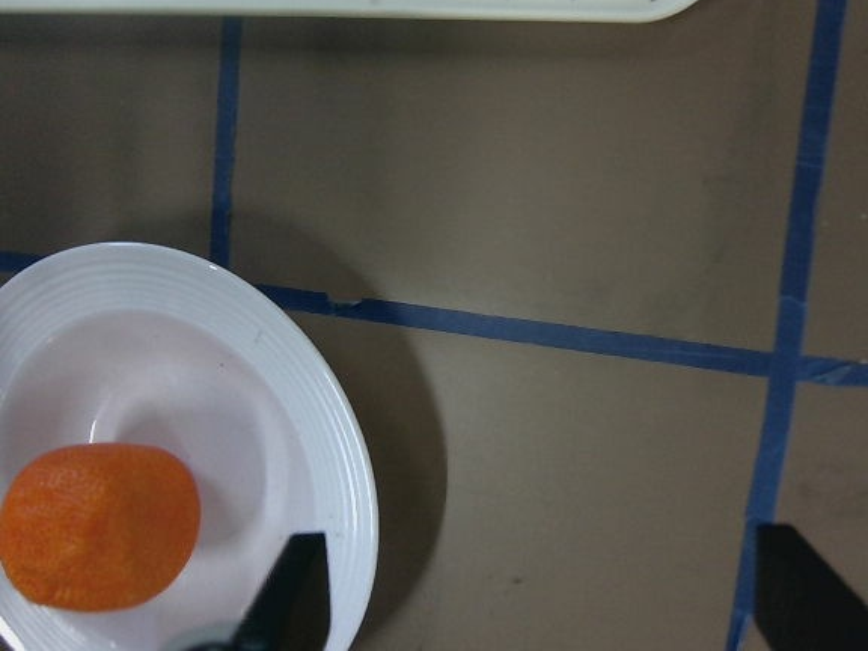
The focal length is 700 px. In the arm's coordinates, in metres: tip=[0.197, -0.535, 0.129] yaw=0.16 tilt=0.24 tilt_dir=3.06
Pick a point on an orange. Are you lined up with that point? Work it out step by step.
Orange: at (101, 516)
Going straight down, the gripper lands at: (589, 420)
Error right in the picture: about -0.191 m
Error up in the picture: about -0.034 m
Picture right, in the arm's axes = (cos(yaw), sin(yaw)) = (cos(0.16), sin(0.16)) = (0.987, 0.159)
Picture up, in the arm's axes = (-sin(yaw), cos(yaw)) = (-0.159, 0.987)
Move = error right * picture right + error up * picture up = -0.191 * (0.987, 0.159) + (-0.034) * (-0.159, 0.987) = (-0.183, -0.064) m
Goal = tip + move = (0.197, -0.535) + (-0.183, -0.064) = (0.014, -0.599) m
Distance to move = sqrt((-0.183)^2 + (-0.064)^2) = 0.194 m
Lined up (within 0.02 m)? 0.194 >= 0.02, so no
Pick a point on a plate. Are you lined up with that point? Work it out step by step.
Plate: at (136, 342)
Going straight down, the gripper lands at: (589, 420)
Error right in the picture: about -0.196 m
Error up in the picture: about 0.032 m
Picture right, in the arm's axes = (cos(yaw), sin(yaw)) = (cos(0.16), sin(0.16)) = (0.987, 0.159)
Picture up, in the arm's axes = (-sin(yaw), cos(yaw)) = (-0.159, 0.987)
Move = error right * picture right + error up * picture up = -0.196 * (0.987, 0.159) + 0.032 * (-0.159, 0.987) = (-0.199, 0.000) m
Goal = tip + move = (0.197, -0.535) + (-0.199, 0.000) = (-0.002, -0.535) m
Distance to move = sqrt((-0.199)^2 + 0.000^2) = 0.199 m
Lined up (within 0.02 m)? 0.199 >= 0.02, so no
